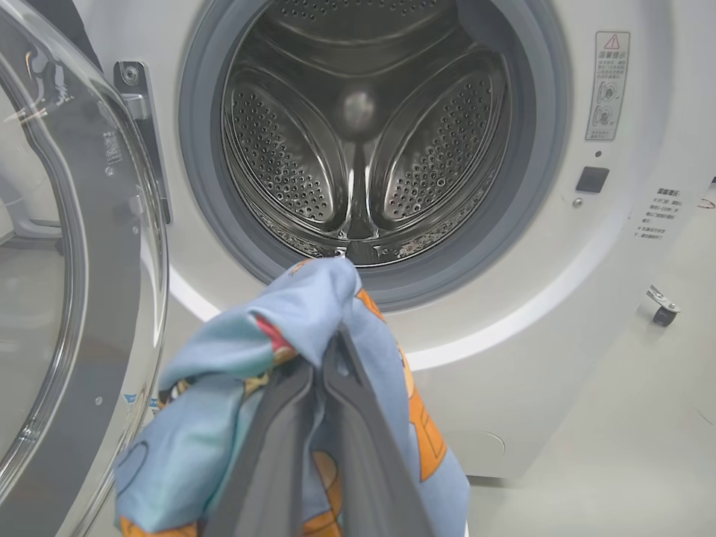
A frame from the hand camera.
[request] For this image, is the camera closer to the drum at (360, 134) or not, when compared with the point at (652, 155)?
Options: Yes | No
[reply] No
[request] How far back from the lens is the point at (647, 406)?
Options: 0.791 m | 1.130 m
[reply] 0.791 m
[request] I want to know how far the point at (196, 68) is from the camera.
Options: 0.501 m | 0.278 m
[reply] 0.278 m
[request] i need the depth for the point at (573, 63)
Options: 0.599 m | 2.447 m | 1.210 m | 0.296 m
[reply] 0.296 m
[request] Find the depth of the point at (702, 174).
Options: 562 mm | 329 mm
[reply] 329 mm
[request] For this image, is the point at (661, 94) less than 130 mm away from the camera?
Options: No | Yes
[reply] No
